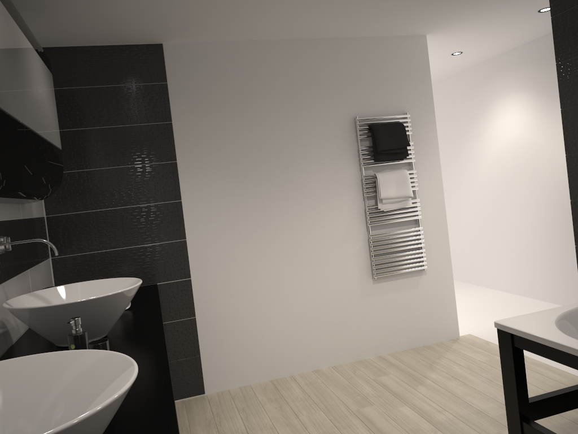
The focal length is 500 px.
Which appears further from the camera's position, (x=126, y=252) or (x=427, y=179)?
(x=427, y=179)

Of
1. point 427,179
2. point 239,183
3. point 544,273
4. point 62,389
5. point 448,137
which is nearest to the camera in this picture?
point 62,389

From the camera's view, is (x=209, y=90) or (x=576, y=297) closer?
(x=209, y=90)

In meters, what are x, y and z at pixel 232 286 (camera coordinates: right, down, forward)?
(-0.41, 0.63, 3.66)

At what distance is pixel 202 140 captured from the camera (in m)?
3.61

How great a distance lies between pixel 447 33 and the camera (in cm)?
414

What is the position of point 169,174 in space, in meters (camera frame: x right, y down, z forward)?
(-0.85, -0.19, 3.54)

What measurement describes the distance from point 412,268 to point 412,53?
5.73ft

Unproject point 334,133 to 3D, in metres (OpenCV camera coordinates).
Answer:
(0.35, -0.52, 3.89)

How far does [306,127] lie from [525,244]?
2831mm

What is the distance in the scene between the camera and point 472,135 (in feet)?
18.8

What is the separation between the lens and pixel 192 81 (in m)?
3.60

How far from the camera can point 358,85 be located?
13.0 ft

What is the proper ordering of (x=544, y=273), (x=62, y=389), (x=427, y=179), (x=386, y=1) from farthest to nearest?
(x=544, y=273)
(x=427, y=179)
(x=386, y=1)
(x=62, y=389)

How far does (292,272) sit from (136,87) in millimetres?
1738

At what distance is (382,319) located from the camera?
3986 mm

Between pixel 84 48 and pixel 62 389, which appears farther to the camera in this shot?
pixel 84 48

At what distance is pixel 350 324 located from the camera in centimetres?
391

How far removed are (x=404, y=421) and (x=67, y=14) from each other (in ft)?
9.90

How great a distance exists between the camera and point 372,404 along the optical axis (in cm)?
312

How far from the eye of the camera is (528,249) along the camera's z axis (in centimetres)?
511

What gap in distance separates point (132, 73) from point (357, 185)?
1.85 metres

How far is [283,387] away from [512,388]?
5.71 ft
